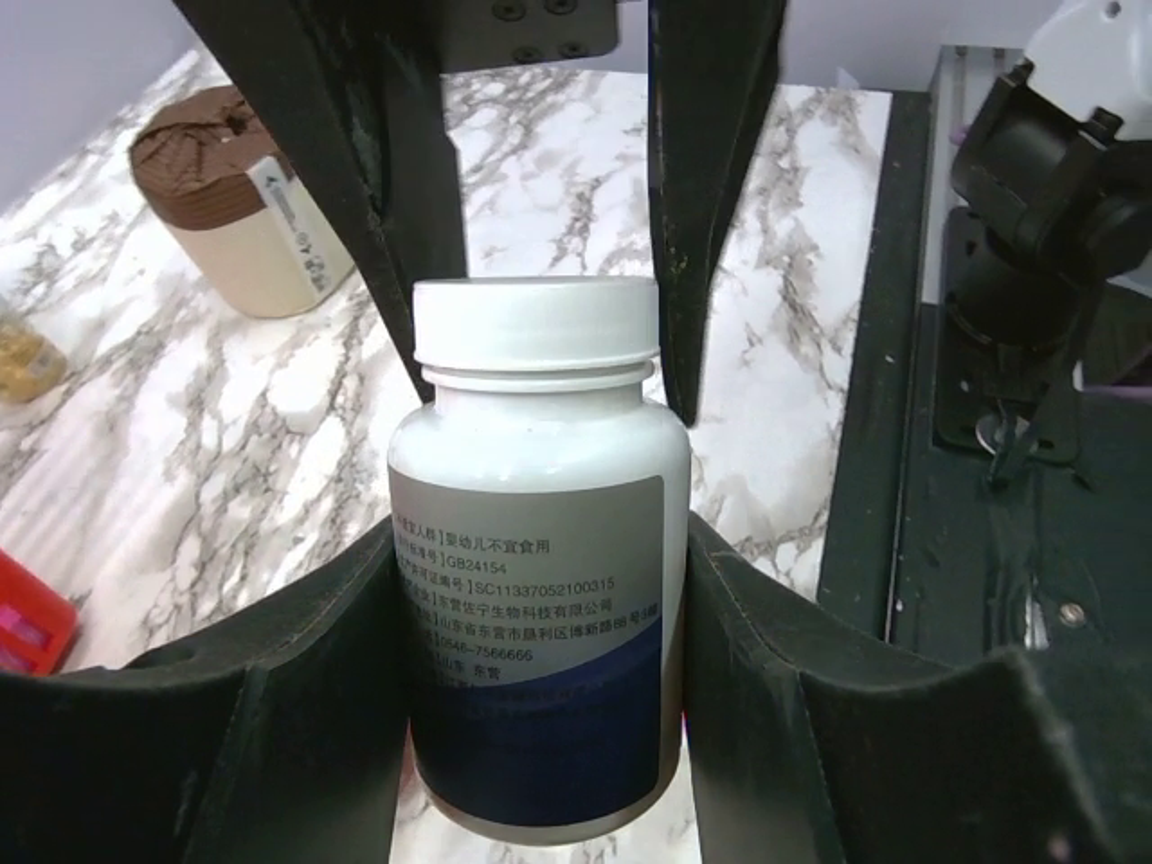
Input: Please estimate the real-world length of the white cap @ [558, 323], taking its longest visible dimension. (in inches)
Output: ~1.4 inches
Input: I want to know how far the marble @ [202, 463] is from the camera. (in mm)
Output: ~427 millimeters
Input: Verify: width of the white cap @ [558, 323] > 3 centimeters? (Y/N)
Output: N
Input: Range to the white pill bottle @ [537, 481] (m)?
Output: ~0.096 meters
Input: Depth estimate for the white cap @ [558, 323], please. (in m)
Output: ~0.097 meters
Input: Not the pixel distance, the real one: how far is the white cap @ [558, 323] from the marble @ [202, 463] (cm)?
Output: ~40.3 centimeters
